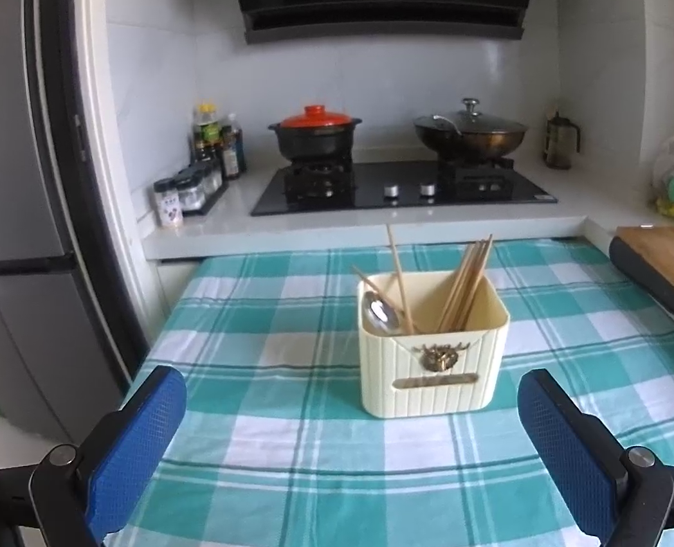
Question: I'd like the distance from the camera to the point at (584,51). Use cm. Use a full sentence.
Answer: From where the picture was taken, the point at (584,51) is about 93.4 cm away.

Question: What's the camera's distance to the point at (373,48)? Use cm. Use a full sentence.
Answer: The distance from the camera to the point at (373,48) is 113.8 cm.

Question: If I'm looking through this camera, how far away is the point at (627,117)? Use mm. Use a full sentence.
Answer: In this image, the depth of the point at (627,117) is roughly 811 mm.

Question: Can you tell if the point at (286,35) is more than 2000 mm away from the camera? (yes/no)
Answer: no

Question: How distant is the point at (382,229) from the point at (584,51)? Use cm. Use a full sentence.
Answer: The real-world distance between the point at (584,51) and the point at (382,229) is approximately 92.8 cm.

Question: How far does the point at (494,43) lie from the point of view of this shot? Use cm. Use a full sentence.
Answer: The z-distance from the camera to the point at (494,43) is 110.4 cm.

